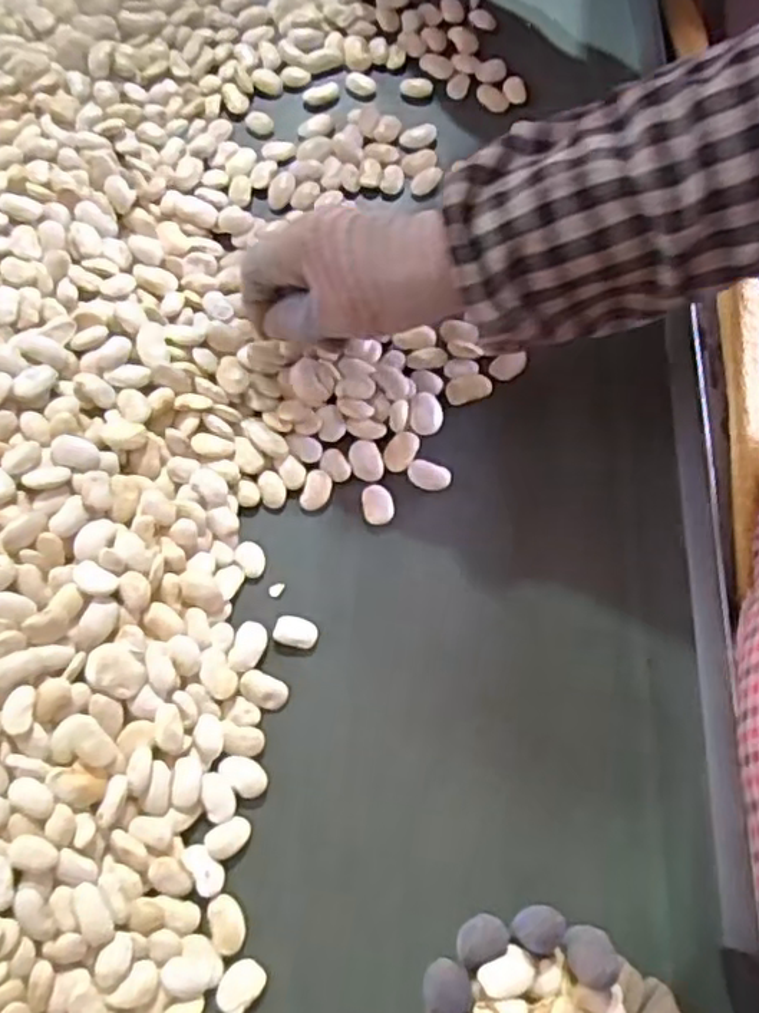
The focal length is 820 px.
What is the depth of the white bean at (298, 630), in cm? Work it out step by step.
Opposite edges: (271, 634), (318, 634)
Actual size: about 2.6 cm
Size in pixels = 318 - 271 = 47 px
Depth = focal length * actual size / size in pixels = 820 * 2.6 / 47 = 45.4 cm
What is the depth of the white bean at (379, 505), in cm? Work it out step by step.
Opposite edges: (377, 484), (377, 526)
Actual size: about 2.4 cm
Size in pixels = 526 - 484 = 42 px
Depth = focal length * actual size / size in pixels = 820 * 2.4 / 42 = 46.9 cm
